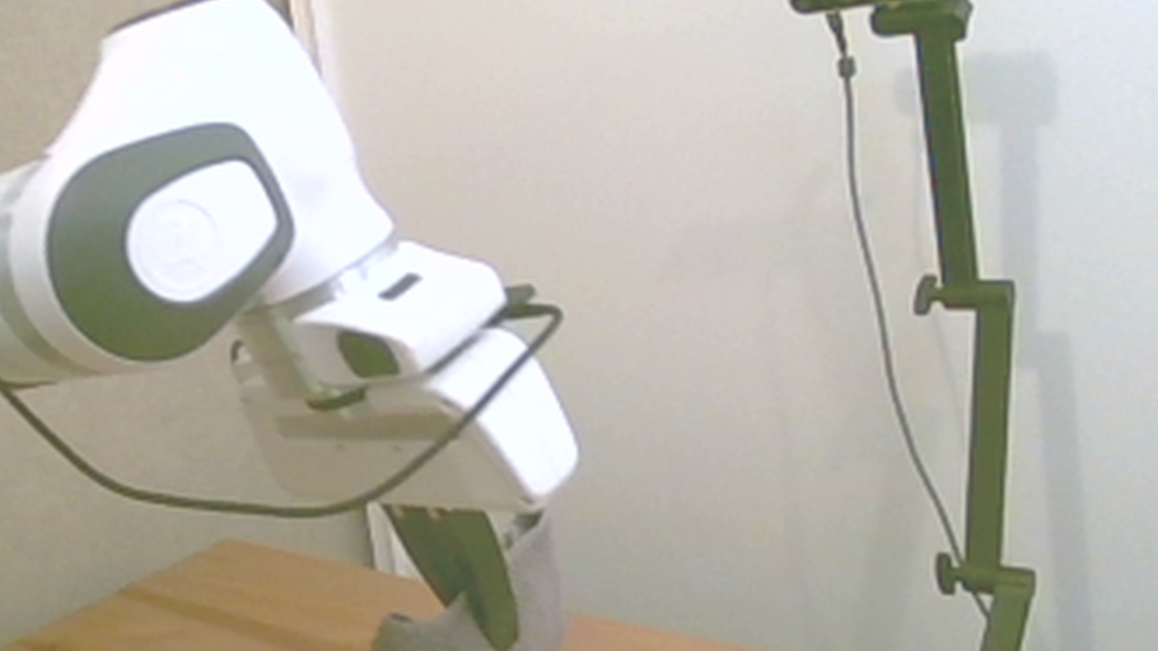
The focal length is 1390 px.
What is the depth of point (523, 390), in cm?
59.5
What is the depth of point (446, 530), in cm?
67.6
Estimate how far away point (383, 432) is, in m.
0.650
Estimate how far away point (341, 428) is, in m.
0.673
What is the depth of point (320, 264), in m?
0.601
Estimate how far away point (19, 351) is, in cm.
57.4
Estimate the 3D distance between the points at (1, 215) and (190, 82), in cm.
9.2
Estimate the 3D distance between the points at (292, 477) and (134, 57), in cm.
25.3
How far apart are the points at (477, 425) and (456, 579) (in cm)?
13.4
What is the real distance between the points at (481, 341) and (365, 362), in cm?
5.0
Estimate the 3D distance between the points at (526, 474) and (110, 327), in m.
0.185
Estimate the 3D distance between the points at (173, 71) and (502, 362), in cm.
18.1
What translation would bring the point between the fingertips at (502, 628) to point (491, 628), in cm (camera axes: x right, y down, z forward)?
-0.6, -0.3, -1.6
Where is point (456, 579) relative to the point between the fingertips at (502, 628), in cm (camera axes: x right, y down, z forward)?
-2.4, -2.8, -2.0
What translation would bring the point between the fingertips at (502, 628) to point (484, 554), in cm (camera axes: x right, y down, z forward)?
-1.0, -4.1, -2.9
